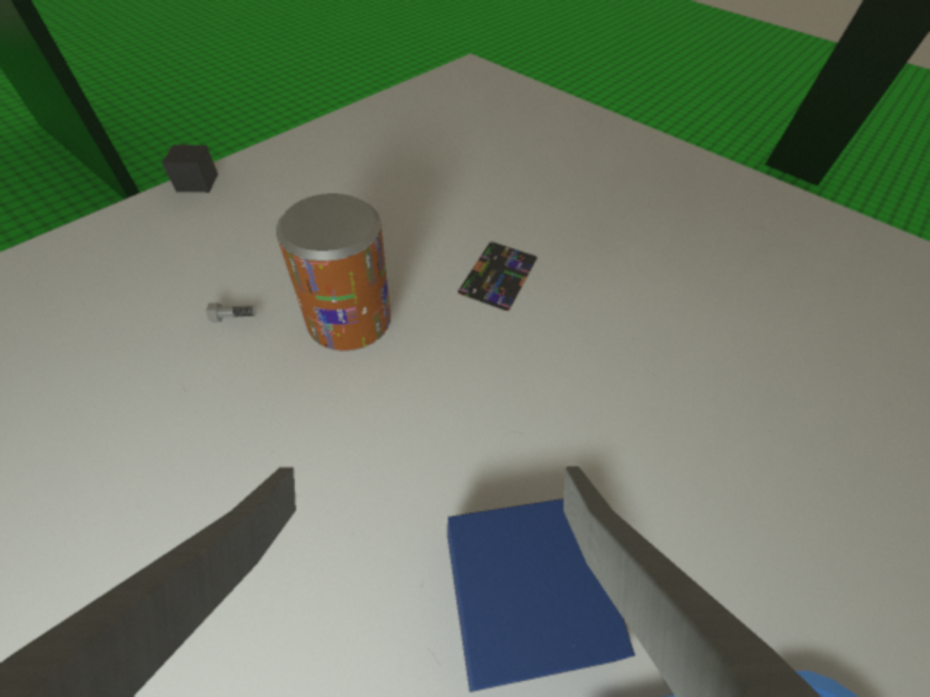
Estimate the straight-line distance from the gripper tips to the bolt. Use mm.
Answer: 337
Along the approach direction, how far is point (656, 328) past the fingertips, in mm?
Answer: 298
Work out how far left or right the can is from the claw. Use mm.
Answer: left: 76
What's the along-axis gap between the gripper tips and the box at (529, 597), in mm?
Answer: 100
What's the spacing between the jaw tips and the card, in mm?
Answer: 346
Give me the fingertip distance to point (164, 288). Use mm.
Answer: 409
Looking at the image, how far left or right of the fingertips is point (868, 458), in mm?
Answer: right: 325
So is the box at (529, 597) left of the fingers, or right of them?
Answer: right
